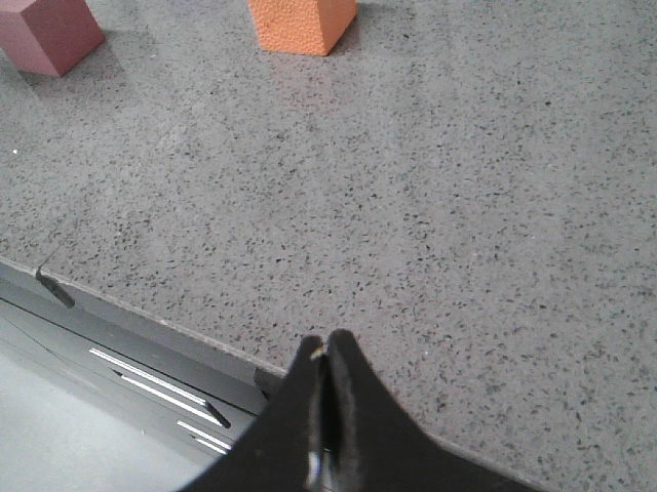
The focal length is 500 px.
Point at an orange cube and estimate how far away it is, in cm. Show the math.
Position in the image: (300, 23)
Endpoints: (255, 28), (347, 28)
Size in pixels = 347 − 255 = 92 px
True size ≈ 7.3 cm
Distance = focal length × true size / size in pixels = 500 × 7.3 / 92 = 39.7 cm
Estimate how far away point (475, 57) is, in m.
0.355
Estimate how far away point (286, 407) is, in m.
0.082
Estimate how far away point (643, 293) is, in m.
0.226
